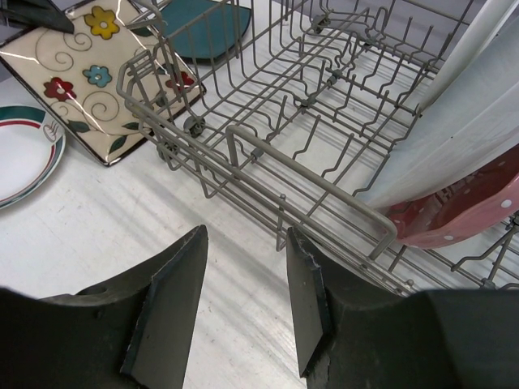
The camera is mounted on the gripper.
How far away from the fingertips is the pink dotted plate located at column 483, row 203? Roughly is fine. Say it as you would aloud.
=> One hundred eighty-seven millimetres.
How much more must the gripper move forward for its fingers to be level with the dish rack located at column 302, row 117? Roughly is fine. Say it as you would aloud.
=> Three hundred twenty-seven millimetres.
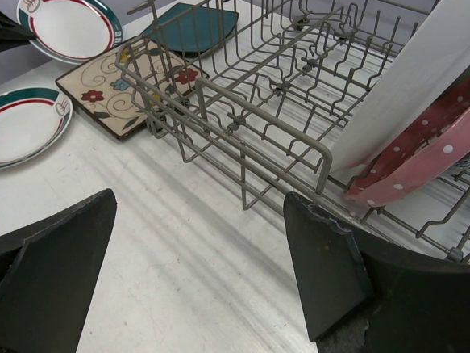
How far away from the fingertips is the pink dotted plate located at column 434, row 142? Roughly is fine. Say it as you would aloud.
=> Two hundred two millimetres.
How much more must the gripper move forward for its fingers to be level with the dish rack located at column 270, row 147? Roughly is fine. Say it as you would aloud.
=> Two hundred thirty-two millimetres.
